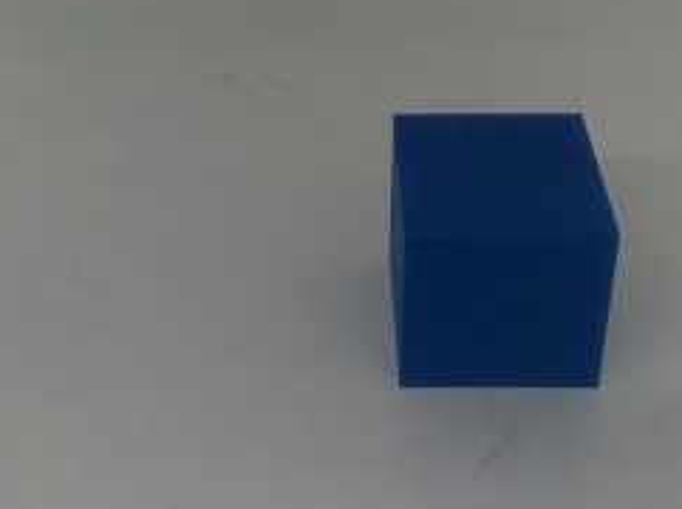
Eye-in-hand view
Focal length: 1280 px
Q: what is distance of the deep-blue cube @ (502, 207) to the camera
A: I'd estimate 30.2cm.
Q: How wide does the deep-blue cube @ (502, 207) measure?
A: 5.1cm or so.
